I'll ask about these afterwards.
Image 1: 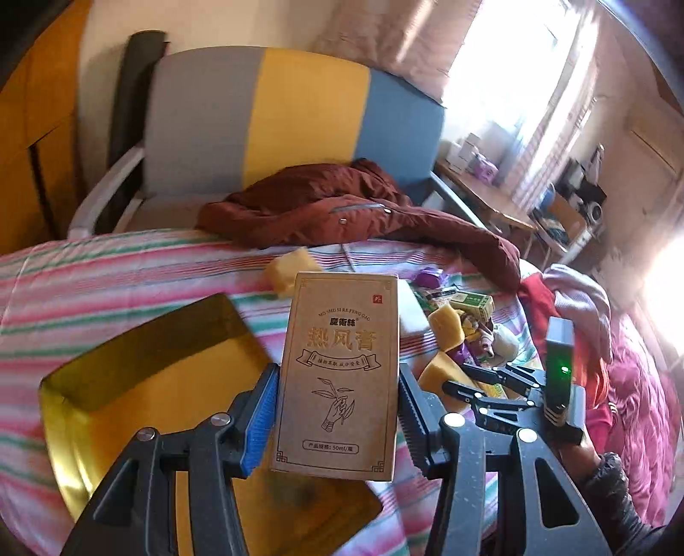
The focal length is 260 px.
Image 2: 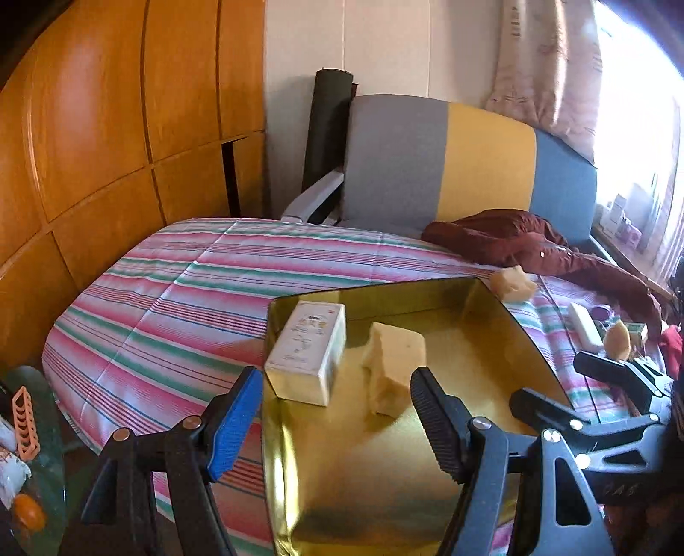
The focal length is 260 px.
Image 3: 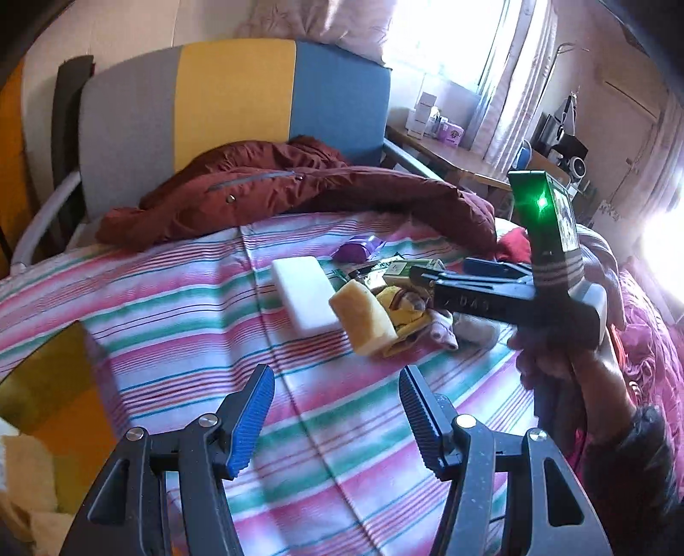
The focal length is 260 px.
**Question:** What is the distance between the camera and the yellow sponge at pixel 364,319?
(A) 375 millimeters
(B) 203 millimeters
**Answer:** (B) 203 millimeters

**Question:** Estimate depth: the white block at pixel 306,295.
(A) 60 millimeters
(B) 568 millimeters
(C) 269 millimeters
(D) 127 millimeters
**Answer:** (C) 269 millimeters

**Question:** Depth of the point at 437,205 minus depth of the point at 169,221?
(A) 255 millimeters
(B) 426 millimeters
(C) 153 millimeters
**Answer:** (C) 153 millimeters

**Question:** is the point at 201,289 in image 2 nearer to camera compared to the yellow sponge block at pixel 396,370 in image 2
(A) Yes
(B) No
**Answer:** (B) No

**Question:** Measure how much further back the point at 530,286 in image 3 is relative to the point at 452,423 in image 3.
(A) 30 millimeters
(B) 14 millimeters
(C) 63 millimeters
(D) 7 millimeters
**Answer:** (C) 63 millimeters

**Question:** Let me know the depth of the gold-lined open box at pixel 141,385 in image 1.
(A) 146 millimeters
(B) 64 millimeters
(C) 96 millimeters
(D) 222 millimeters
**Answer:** (D) 222 millimeters

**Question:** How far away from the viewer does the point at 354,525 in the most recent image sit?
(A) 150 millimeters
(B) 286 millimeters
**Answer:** (A) 150 millimeters

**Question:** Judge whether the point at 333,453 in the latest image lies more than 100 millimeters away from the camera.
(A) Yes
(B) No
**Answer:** (A) Yes

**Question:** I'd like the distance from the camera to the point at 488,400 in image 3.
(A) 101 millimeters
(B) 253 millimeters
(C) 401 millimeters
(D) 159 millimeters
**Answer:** (B) 253 millimeters

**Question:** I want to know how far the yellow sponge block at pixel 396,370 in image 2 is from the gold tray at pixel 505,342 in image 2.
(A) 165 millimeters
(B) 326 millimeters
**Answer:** (A) 165 millimeters

